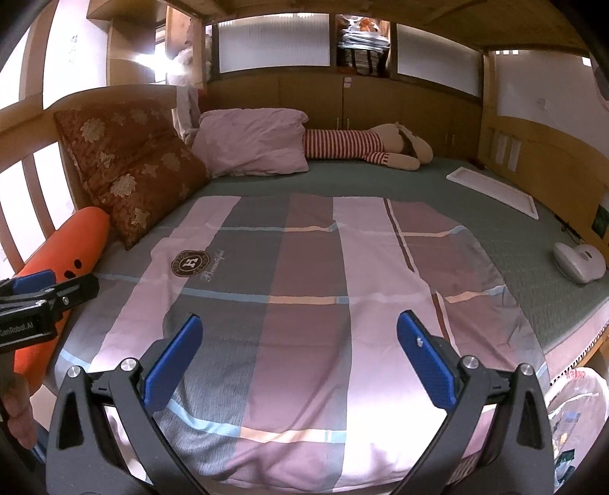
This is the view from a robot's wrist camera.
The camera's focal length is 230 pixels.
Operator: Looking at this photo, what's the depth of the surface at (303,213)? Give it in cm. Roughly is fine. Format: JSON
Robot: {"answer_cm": 58}
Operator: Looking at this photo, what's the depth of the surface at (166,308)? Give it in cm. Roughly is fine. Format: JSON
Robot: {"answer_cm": 32}
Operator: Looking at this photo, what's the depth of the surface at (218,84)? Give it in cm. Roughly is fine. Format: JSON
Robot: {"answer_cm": 111}
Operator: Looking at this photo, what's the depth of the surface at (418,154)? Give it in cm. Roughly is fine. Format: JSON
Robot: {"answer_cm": 98}
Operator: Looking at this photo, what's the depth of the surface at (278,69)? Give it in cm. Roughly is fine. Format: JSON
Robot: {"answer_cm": 112}
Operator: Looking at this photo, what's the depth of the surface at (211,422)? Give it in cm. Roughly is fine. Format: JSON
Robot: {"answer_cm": 19}
